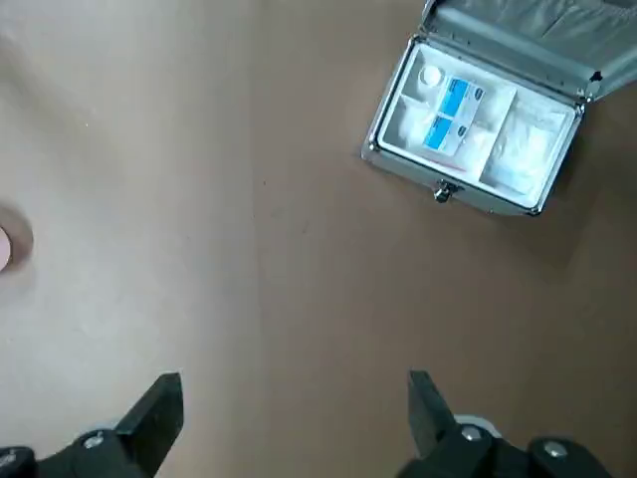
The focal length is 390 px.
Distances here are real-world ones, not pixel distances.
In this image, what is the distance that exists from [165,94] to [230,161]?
147 millimetres

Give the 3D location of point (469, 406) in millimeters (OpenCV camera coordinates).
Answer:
(254, 282, 650)

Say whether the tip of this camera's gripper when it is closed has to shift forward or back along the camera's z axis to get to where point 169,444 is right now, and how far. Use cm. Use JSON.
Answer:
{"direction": "back", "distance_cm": 3.2}

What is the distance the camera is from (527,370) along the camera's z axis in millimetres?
644

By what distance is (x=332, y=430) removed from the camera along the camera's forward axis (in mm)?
654

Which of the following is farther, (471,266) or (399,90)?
(471,266)

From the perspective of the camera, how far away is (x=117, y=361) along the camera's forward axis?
64.5cm

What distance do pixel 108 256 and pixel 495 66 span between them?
644 mm

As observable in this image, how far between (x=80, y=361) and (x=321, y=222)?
0.471 metres

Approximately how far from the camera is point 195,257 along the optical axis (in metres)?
0.631

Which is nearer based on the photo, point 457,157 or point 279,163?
point 457,157

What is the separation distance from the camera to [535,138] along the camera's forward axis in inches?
20.60

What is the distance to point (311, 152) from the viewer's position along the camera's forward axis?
2.022 ft

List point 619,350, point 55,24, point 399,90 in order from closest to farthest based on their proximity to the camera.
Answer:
point 399,90, point 55,24, point 619,350

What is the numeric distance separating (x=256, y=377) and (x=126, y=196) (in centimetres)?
36.7

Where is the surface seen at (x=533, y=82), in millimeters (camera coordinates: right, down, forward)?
(284, -210, 506)

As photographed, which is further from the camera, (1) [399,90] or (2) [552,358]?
(2) [552,358]

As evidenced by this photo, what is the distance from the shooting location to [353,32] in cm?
60.1

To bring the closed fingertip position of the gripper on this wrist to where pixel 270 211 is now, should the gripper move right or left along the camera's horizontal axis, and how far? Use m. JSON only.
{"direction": "left", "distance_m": 0.072}

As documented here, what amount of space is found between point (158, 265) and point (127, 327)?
0.388 ft

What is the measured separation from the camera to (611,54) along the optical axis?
44.7 cm

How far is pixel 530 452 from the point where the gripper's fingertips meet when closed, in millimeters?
87

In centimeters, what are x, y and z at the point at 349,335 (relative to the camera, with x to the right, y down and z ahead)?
(5.0, 15.7, 64.1)

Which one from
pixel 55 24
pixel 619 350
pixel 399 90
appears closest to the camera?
pixel 399 90

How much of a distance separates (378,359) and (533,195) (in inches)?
13.65

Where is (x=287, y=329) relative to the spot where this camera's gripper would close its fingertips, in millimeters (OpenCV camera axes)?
(-46, 92, 484)

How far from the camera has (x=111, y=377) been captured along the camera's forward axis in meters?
0.647
